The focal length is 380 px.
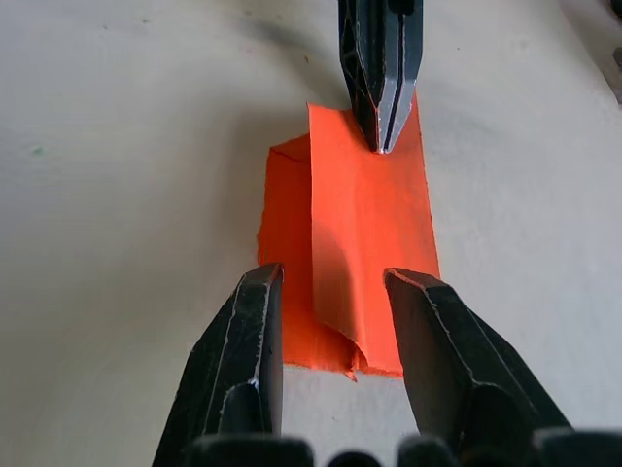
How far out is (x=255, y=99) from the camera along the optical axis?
16.4 centimetres

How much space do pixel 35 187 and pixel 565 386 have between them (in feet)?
0.674

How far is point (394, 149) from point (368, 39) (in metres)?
0.044

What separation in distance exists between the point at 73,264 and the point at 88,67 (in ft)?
0.260

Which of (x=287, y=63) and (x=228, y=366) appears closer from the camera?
(x=228, y=366)

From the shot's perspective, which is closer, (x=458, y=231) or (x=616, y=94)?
(x=458, y=231)

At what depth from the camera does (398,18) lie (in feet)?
0.468

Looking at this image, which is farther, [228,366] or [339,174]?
[339,174]

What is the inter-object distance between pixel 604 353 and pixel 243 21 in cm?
22.8

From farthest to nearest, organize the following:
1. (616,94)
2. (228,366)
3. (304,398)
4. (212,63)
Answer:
(616,94), (212,63), (304,398), (228,366)

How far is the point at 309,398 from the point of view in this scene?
11.0 cm

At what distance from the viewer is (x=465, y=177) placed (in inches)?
7.33

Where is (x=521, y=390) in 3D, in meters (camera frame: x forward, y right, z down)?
(0.059, 0.033, 0.025)

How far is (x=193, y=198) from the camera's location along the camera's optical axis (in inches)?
5.13

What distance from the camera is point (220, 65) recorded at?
0.165 metres

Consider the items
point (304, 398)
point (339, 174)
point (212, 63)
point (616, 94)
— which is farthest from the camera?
point (616, 94)

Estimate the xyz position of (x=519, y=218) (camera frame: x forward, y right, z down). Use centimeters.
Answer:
(18.6, 10.3, -0.6)

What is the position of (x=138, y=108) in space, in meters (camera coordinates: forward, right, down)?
(0.139, -0.064, -0.045)

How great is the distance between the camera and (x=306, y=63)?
7.39 inches

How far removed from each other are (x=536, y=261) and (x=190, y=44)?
18.6 cm

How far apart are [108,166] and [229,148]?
43 mm

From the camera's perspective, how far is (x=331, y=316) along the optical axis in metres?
0.108

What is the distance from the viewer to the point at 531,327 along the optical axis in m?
0.159
